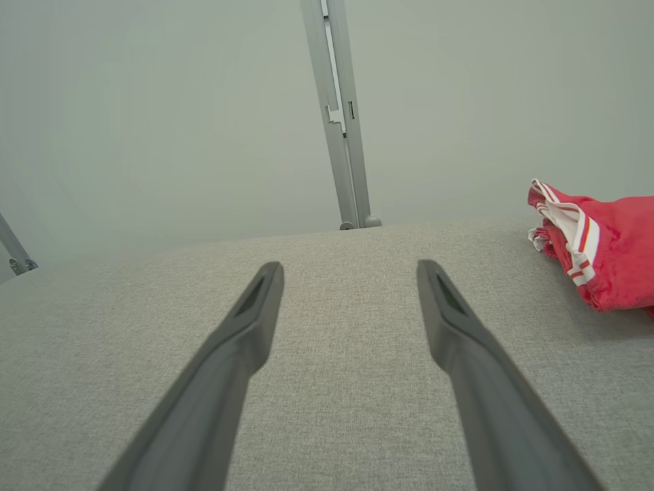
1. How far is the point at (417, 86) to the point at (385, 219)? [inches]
10.8 in or so.
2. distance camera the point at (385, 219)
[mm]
It's 744 mm away.
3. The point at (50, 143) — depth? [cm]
Looks like 77.7 cm.
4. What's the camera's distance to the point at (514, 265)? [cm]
That's 32.6 cm.
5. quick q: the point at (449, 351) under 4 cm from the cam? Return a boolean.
false
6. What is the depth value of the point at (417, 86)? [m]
It's about 0.621 m away.
